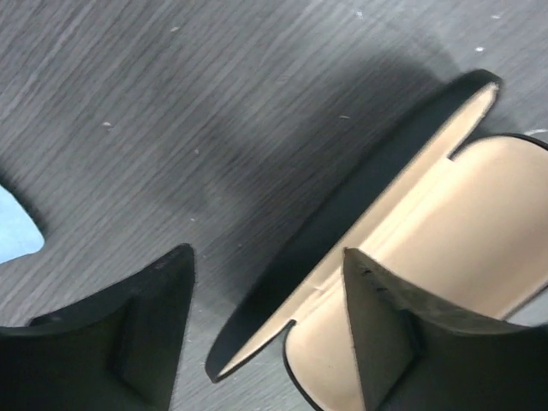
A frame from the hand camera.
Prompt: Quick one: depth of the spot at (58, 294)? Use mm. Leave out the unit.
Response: 179

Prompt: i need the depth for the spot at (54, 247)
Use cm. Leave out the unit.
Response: 16.6

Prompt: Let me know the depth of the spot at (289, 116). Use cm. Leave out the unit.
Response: 14.8

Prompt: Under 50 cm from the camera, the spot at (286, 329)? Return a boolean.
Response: True

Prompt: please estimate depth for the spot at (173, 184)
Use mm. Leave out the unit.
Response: 157

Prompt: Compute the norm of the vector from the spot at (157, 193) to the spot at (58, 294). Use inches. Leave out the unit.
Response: 3.0

